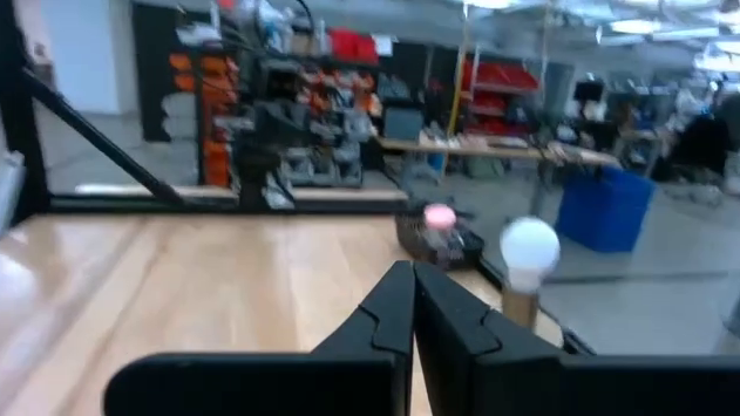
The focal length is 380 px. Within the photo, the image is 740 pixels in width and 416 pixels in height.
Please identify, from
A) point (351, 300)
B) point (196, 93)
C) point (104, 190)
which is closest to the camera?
point (351, 300)

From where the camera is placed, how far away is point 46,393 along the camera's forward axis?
32.9 centimetres

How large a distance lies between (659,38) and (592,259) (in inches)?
116.60

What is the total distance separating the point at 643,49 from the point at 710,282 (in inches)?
110.55

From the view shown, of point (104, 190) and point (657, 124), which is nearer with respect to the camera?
point (104, 190)

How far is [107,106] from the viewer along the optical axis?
154.87 inches

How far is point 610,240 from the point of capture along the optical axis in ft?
9.811

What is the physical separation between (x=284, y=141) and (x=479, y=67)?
3.808m

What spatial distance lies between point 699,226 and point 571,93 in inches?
76.47

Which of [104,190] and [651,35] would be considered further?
[651,35]

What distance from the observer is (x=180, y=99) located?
8.227 ft

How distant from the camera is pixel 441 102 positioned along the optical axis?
3.650 metres

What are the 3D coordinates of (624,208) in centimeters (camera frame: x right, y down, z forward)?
(197.3, 0.1, 290.2)

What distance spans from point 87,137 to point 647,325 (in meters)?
2.617

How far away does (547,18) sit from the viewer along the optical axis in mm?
4089

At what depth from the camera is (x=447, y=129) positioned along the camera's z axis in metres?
3.031

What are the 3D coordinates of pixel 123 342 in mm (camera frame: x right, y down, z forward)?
(-257, 141, 395)

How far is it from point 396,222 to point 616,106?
15.553 feet

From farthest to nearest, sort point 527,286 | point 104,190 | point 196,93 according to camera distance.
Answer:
point 196,93, point 104,190, point 527,286

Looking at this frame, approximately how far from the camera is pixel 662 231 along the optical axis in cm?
365.9

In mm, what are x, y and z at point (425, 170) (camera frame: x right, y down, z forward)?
(560, -379, 3862)

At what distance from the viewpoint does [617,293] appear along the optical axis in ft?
7.911

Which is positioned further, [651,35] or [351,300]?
[651,35]
